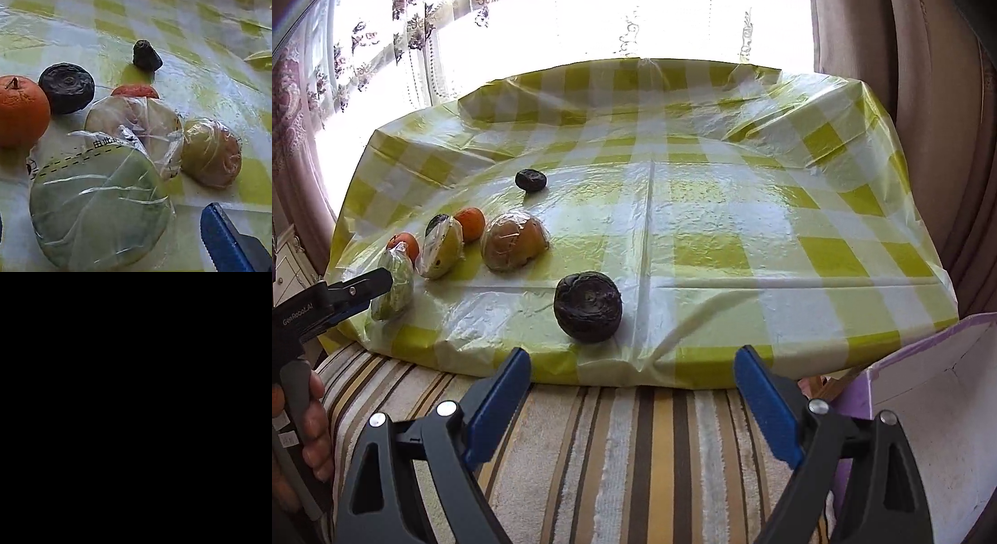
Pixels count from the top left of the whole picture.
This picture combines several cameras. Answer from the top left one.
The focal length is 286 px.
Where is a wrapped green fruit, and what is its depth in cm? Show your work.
Location: (99, 216)
Edge pixels: (66, 139), (125, 266)
Apparent size = √((125 − 66)² + (266 − 139)²) = 140 px
Real size ≈ 6.2 cm
Distance from the camera = focal length × real size ÷ apparent size = 286 × 6.2 ÷ 140 = 12.7 cm
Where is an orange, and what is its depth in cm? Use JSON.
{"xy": [13, 112], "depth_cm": 14.9}
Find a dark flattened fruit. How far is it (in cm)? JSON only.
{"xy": [67, 88], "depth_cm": 19.5}
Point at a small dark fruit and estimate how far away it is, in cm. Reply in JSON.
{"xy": [146, 54], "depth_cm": 28.8}
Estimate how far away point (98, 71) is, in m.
0.27
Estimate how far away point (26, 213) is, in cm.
14.1
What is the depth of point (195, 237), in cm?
16.7
